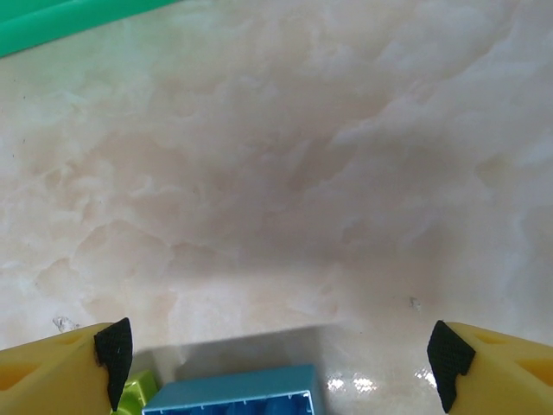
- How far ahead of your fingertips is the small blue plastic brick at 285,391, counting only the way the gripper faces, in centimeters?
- Close to 1.0 centimeters.
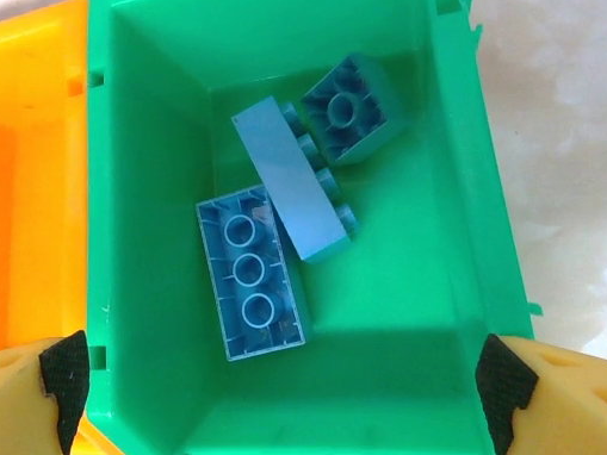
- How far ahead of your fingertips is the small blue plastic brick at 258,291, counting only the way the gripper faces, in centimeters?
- Close to 8.1 centimeters.
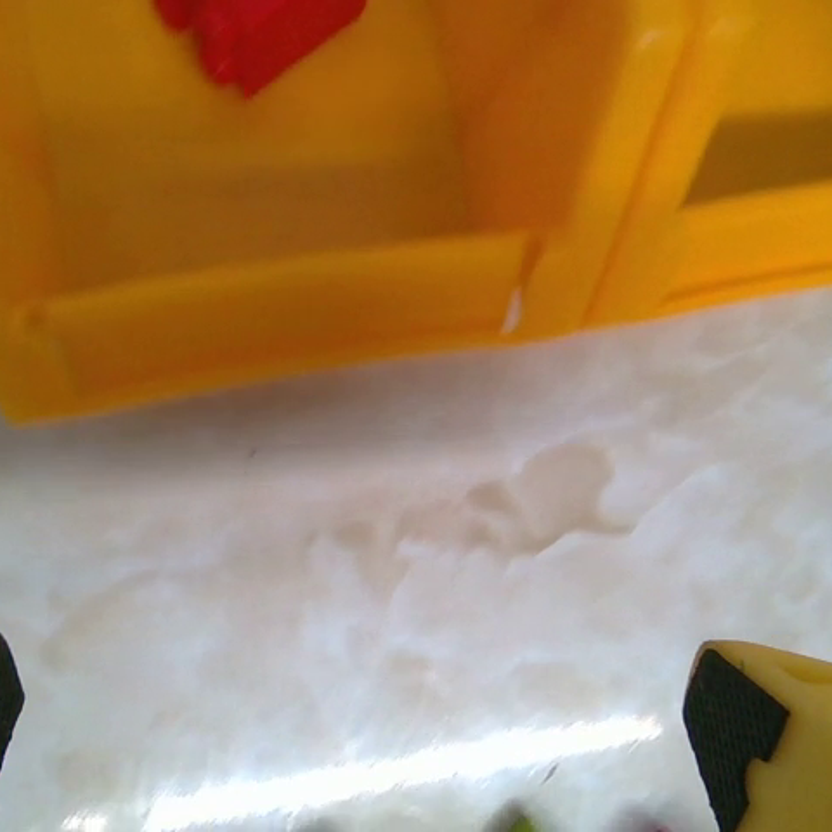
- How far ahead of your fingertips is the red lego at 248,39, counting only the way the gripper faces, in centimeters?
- Close to 8.9 centimeters.
